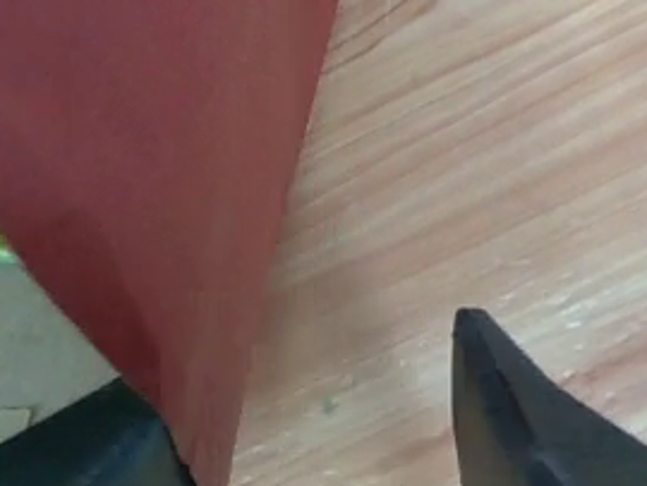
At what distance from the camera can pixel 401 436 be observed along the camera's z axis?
25.1 cm

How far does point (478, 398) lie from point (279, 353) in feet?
0.518

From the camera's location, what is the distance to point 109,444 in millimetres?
91

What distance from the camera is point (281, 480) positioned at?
0.253 metres

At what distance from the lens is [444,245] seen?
10.40 inches

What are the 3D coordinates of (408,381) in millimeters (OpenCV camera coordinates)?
(23, 38, 255)

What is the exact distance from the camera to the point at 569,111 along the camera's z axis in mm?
270

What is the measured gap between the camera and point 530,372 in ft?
0.367

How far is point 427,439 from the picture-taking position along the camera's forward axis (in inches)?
9.84

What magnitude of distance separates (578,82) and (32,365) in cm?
17.5

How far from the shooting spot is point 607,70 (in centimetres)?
27.2

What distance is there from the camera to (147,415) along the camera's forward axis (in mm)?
103

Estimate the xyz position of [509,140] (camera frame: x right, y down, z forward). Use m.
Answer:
(0.055, -0.030, 0.270)

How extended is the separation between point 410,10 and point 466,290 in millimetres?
90

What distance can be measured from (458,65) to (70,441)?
20.9cm

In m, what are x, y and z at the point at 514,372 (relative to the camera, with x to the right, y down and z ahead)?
(0.023, 0.015, 0.110)
